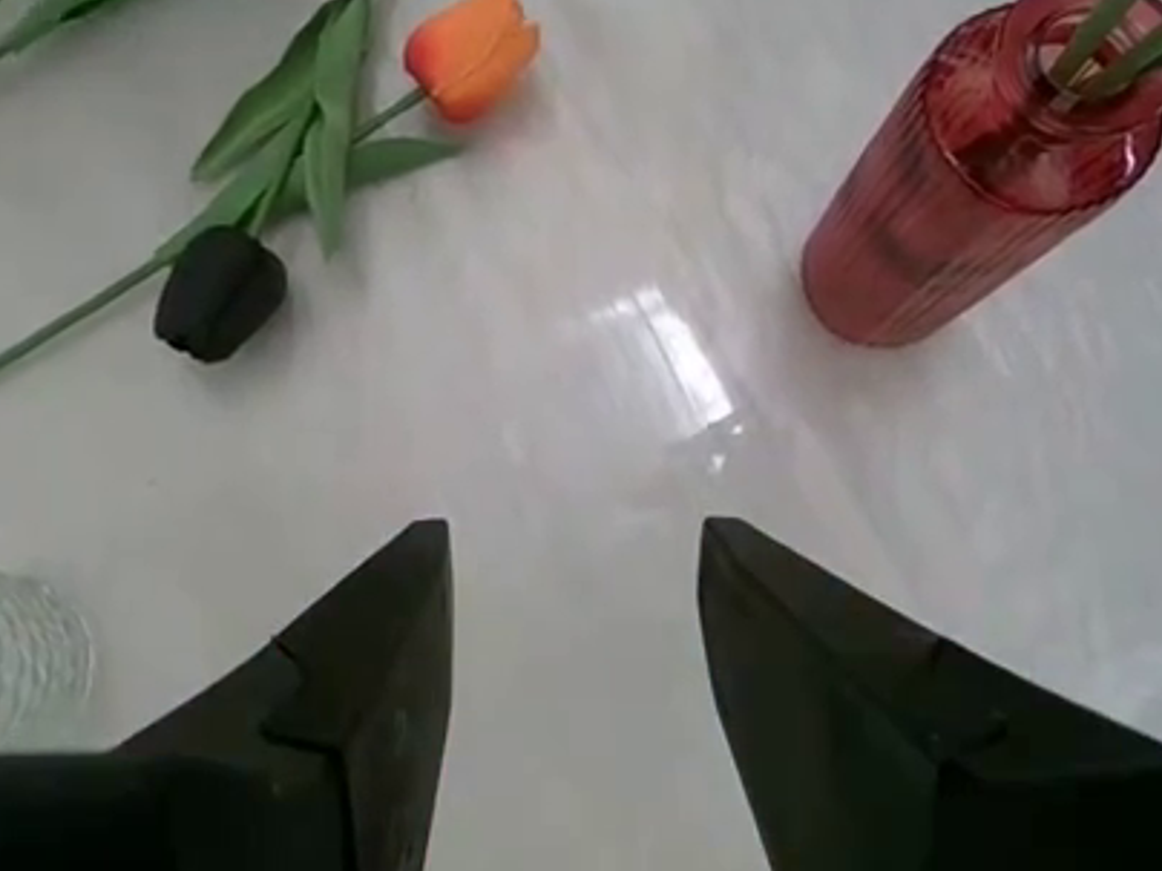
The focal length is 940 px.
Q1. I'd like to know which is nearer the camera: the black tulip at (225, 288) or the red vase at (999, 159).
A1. The red vase

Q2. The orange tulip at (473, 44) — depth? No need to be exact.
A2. 12 inches

